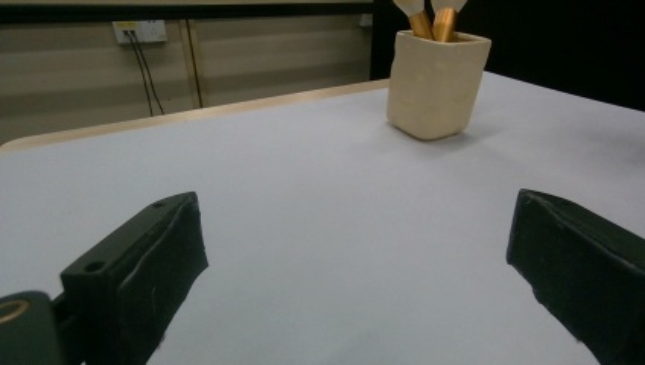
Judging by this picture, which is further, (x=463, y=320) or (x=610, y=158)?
(x=610, y=158)

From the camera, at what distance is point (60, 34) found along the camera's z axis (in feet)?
3.592

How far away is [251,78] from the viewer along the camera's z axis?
156.6cm

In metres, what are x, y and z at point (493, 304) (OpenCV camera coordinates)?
(0.102, 0.073, 0.196)

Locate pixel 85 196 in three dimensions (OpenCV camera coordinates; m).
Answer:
(-0.196, 0.011, 0.271)

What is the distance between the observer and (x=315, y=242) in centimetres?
23.7

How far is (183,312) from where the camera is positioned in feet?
0.608

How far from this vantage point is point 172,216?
0.257 ft

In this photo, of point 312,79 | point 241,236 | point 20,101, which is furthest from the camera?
point 312,79

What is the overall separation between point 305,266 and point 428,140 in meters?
0.239

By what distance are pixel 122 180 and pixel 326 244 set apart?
197 millimetres

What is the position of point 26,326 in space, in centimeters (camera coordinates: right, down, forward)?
(-4.6, 2.2, 5.1)

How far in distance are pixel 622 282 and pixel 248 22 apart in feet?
5.234

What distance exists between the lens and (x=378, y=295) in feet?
0.655

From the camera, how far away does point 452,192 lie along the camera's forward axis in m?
0.296

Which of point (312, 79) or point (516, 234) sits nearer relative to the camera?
point (516, 234)

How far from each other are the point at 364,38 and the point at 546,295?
192.4cm

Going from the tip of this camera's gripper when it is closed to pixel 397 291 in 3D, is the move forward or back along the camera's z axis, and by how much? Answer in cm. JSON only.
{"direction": "forward", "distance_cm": 8.9}

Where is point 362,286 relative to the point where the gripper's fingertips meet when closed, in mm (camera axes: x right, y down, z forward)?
(15, 57, 92)

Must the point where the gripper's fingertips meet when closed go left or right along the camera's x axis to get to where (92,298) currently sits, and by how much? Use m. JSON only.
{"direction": "left", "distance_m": 0.051}

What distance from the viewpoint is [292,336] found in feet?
0.575

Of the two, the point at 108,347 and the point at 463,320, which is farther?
the point at 463,320

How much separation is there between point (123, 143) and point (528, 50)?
3.431ft

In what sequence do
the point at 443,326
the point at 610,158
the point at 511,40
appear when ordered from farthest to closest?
the point at 511,40 → the point at 610,158 → the point at 443,326

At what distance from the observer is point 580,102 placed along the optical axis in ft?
1.720

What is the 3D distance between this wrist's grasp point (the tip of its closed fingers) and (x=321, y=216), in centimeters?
15.0

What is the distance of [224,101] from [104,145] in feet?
4.157
